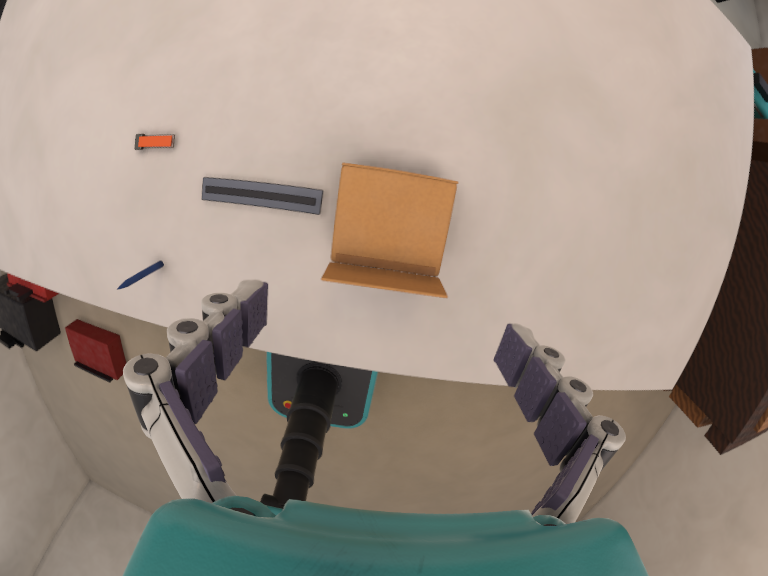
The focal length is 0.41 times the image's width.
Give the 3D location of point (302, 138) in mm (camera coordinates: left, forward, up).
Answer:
(139, 491, 256)

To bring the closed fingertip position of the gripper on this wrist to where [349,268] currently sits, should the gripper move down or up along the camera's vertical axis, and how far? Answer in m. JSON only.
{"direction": "up", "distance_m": 0.044}

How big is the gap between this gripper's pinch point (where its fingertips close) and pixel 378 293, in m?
0.448

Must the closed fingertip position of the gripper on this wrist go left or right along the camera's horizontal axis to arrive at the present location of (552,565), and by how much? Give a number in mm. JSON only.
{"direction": "right", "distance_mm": 23}

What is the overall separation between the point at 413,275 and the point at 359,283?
0.094 metres

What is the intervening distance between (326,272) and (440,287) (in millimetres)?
151

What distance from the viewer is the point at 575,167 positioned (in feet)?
1.648

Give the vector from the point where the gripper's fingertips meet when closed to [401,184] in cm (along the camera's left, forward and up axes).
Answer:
(-2.2, 26.0, 15.6)

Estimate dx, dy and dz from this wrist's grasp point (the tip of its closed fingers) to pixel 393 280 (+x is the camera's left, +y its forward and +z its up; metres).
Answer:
(-0.011, 0.266, 0.027)

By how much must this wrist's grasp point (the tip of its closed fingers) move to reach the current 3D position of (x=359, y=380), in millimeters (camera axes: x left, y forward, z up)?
(104, 1134, -368)

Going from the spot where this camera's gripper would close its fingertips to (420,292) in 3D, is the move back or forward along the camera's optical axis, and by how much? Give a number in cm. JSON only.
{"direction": "forward", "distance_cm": 24.2}

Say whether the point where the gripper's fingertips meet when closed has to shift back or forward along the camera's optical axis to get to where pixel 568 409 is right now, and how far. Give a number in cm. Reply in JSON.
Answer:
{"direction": "back", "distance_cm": 5.9}

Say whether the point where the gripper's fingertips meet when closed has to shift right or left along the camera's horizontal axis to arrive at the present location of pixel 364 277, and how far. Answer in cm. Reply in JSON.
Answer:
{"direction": "left", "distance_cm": 2.7}

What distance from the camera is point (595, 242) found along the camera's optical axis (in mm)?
557

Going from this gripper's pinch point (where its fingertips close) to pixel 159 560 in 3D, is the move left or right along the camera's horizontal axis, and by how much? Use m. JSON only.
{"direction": "left", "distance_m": 0.029}

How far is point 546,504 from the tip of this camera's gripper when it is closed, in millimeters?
104

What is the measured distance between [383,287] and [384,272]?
0.055 m

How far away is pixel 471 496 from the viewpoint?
203.0 cm

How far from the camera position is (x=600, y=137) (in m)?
0.476

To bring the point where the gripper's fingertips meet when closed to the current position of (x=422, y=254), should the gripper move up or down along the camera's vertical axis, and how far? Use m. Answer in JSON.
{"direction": "up", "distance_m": 0.065}
